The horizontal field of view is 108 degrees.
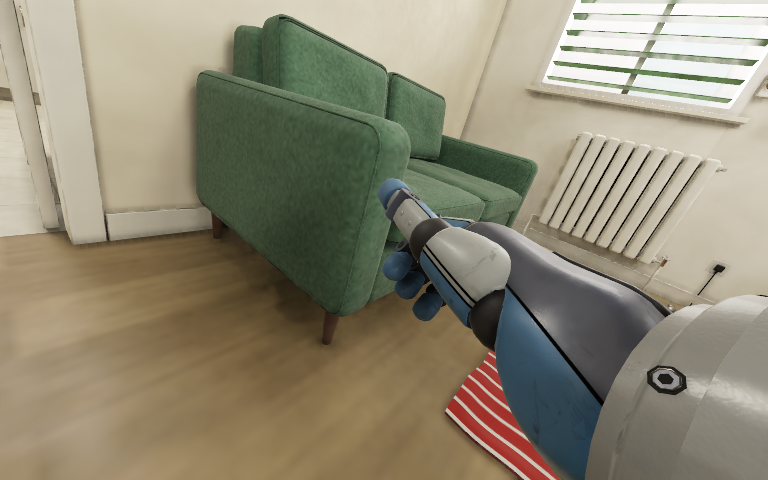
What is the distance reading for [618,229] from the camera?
1975 mm

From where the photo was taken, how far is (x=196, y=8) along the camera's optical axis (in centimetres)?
87.4

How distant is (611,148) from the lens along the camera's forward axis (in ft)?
6.04

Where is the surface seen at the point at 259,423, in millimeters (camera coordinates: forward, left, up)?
(560, 247, -364)

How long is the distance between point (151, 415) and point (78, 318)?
350mm

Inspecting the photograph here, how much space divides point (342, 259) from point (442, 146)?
1423 millimetres

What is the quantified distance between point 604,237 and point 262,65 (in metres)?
2.23

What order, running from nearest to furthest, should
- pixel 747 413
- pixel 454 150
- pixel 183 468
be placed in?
1. pixel 747 413
2. pixel 183 468
3. pixel 454 150

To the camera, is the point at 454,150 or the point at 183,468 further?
the point at 454,150

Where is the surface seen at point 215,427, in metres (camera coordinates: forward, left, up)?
(0.535, 0.319, -0.355)

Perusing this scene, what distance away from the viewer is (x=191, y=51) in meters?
0.91

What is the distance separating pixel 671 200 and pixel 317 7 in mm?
2201

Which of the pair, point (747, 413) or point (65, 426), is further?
point (65, 426)

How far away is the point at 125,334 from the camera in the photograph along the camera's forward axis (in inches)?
25.98

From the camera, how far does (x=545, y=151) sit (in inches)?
85.39

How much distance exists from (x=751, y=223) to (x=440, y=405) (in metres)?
2.21

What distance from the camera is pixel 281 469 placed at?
50.2 centimetres

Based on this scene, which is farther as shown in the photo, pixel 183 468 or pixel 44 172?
pixel 44 172

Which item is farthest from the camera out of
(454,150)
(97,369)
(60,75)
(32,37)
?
(454,150)

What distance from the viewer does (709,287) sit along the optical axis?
175.0 cm

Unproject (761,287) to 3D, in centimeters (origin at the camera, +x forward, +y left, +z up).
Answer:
(162.3, -216.8, -27.3)

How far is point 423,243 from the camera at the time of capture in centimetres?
10.2

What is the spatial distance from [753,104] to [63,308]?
3049mm
